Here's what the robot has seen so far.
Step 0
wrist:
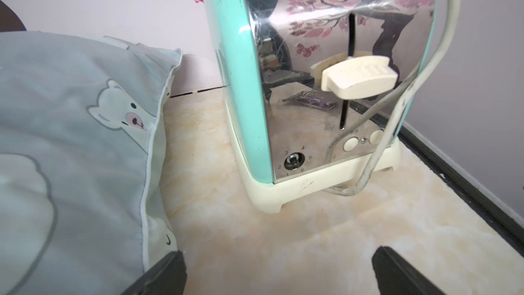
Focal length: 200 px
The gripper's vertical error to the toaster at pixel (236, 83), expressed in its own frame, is 66 mm up.
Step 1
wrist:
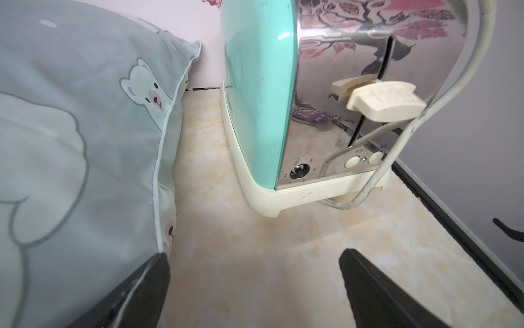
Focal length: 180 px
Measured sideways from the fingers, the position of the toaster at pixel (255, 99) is 3 mm to the left.
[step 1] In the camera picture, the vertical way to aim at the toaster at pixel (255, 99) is up.
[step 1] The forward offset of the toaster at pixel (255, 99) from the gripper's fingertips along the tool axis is 78 mm.
